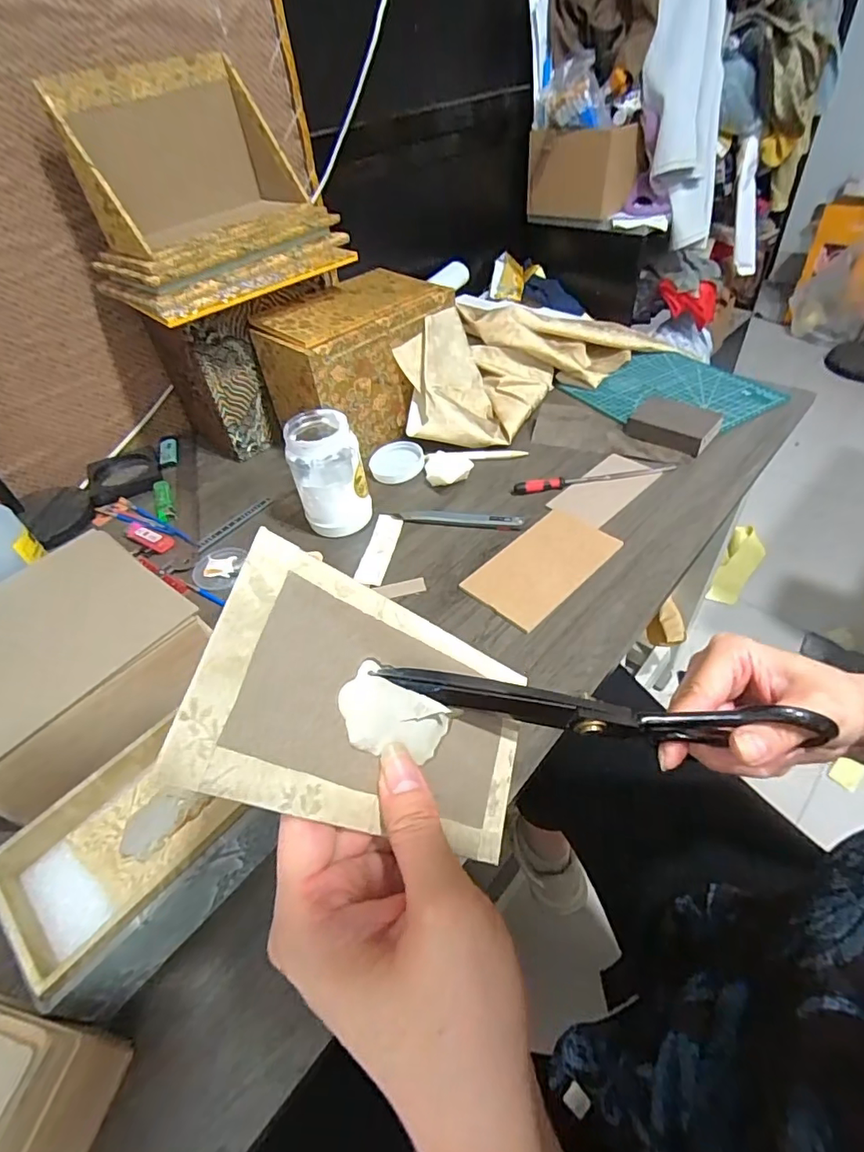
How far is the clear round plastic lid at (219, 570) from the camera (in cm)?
58.8
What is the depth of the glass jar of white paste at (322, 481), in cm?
59.3
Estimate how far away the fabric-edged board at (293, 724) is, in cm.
21.5
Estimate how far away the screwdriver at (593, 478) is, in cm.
63.9
